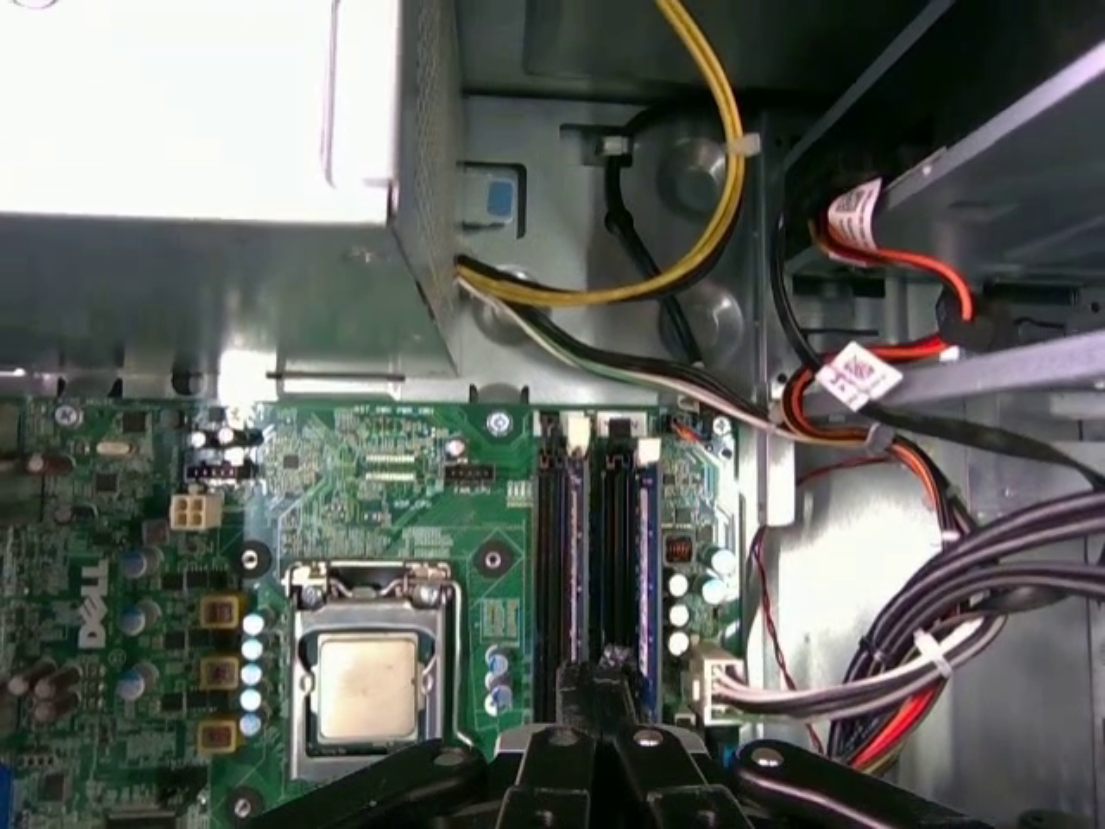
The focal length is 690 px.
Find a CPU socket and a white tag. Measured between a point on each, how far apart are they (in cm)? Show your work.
CPU socket: pixel (373, 626), depth: about 20.8 cm
White tag: pixel (853, 208), depth: about 17.2 cm
Offset across the image: about 17.5 cm
Depth offset = 20.8 - 17.2 = 3.6 cm
Total distance = sqrt(offset across the image^2 + depth offset^2) = sqrt(17.5^2 + 3.6^2) = 17.9 cm
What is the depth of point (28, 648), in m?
0.205
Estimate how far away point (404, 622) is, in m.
0.208
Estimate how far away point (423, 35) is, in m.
0.106
